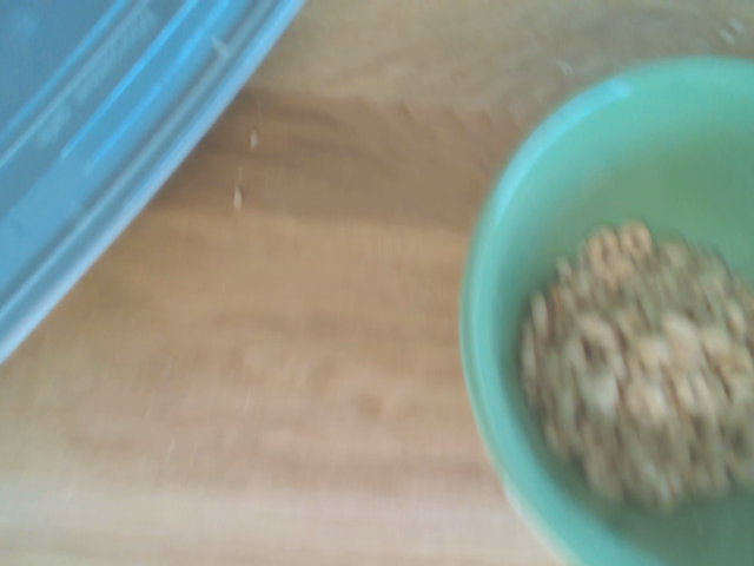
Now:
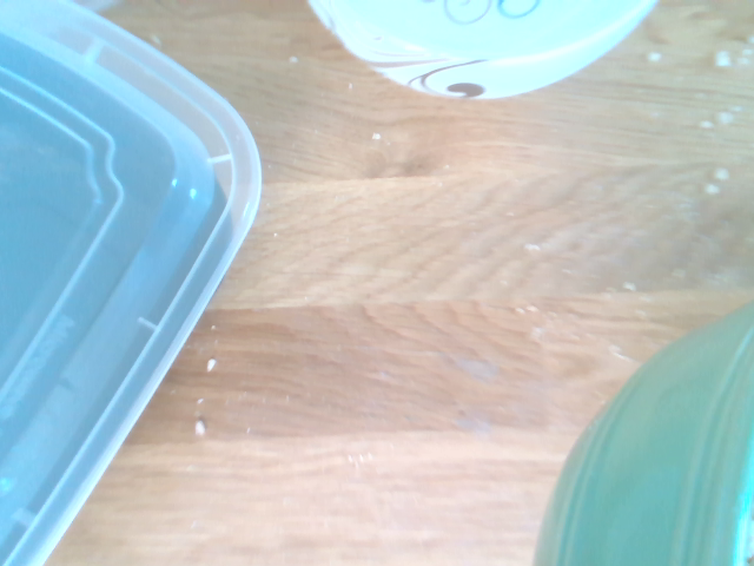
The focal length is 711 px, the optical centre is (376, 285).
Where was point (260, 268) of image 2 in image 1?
[308, 56]
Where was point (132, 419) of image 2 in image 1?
[194, 134]
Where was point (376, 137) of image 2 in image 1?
out of view
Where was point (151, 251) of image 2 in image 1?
out of view
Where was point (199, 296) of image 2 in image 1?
[268, 27]
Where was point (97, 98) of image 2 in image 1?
out of view
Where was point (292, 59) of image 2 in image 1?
out of view
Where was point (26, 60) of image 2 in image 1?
out of view
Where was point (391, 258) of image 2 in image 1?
[436, 63]
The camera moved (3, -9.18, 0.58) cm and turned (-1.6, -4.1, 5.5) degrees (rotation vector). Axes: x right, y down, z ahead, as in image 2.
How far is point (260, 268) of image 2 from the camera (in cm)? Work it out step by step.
In image 1: (308, 56)
Lens distortion: small
With the camera's turn undone = (308, 56) rotated by (1.6, 4.1, -5.5) degrees = (336, 40)
Disparity in y = 40 - 268 = -228 px
Pixels from centre = 40 - 285 = -245 px
Depth = (focal length × move down - pixels from centre × move ahead) / disparity = (711 × (-9.18) - (-245) × 0.58) / (-228) = (-6526.98 - (-142.1)) / (-228) = -6384.88 / (-228) = 28.0 cm
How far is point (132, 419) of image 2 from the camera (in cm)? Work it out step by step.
In image 1: (194, 134)
Lens distortion: small
With the camera's turn undone = (194, 134) rotated by (1.6, 4.1, -5.5) degrees = (232, 131)
Disparity in y = 131 - 419 = -288 px
Pixels from centre = 131 - 285 = -154 px
Depth = (focal length × move down - pixels from centre × move ahead) / disparity = (711 × (-9.18) - (-154) × 0.58) / (-288) = (-6526.98 - (-89.32)) / (-288) = -6437.66 / (-288) = 22.4 cm
